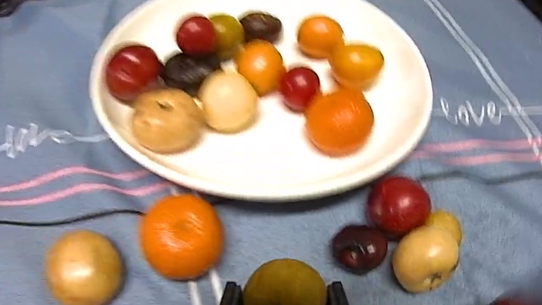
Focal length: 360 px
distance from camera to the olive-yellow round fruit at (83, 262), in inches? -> 6.7
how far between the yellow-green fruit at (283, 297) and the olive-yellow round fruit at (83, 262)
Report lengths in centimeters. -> 12.1
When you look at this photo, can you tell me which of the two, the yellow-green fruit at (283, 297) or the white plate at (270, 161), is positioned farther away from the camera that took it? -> white plate
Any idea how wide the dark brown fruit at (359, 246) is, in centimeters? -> 3.2
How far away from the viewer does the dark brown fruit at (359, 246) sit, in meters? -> 0.195
